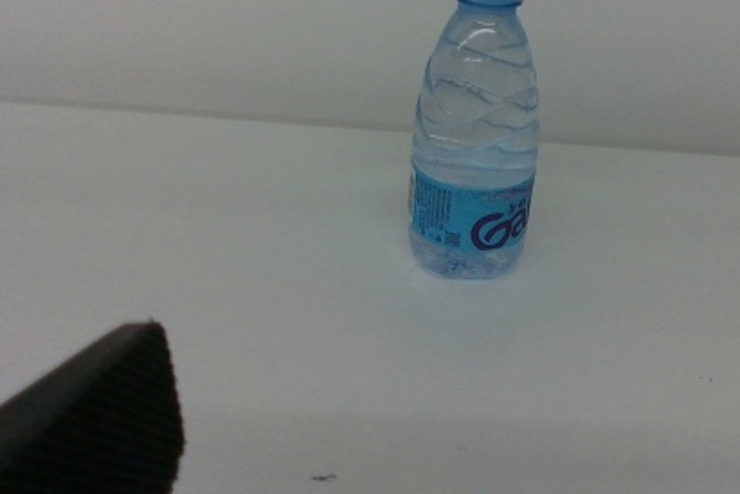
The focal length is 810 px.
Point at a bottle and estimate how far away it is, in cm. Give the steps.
Location: (476, 109)
Edge pixels: (414, 115), (538, 122)
Size in the image = √((538 - 414)² + (122 - 115)²) = 124 px
Physical size ≈ 6.2 cm
Distance = focal length × physical size / size in the image = 810 × 6.2 / 124 = 40.5 cm
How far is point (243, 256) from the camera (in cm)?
45.0
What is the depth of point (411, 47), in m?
0.62
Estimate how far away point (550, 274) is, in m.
0.47
